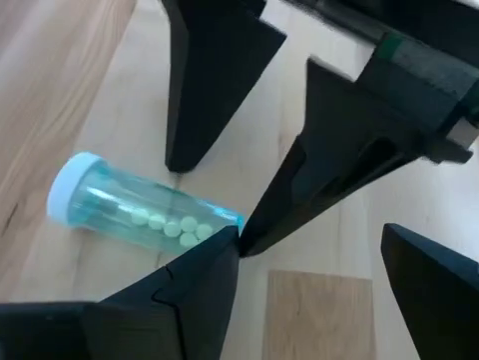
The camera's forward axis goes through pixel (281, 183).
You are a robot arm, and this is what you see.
Could you work out the 3D offset from the gripper's fingertips to the small bottle? Three numbers please, in centimetres, along the camera axes: x forward, y left, z up.
(0.9, 7.5, 1.3)
